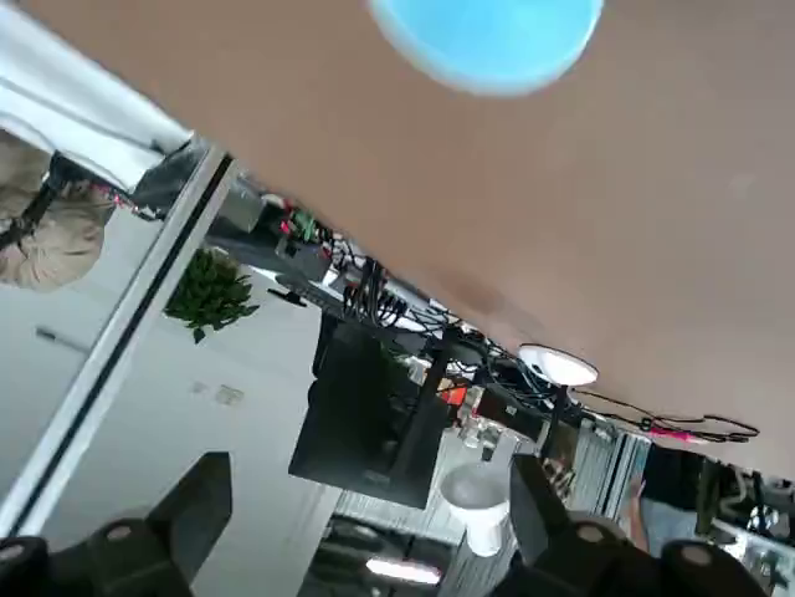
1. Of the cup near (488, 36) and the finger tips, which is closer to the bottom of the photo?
the finger tips
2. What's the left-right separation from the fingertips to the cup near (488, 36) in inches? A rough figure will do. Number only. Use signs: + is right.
+2
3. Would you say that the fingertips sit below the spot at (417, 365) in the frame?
yes
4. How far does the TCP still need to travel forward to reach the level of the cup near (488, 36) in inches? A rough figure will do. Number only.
3
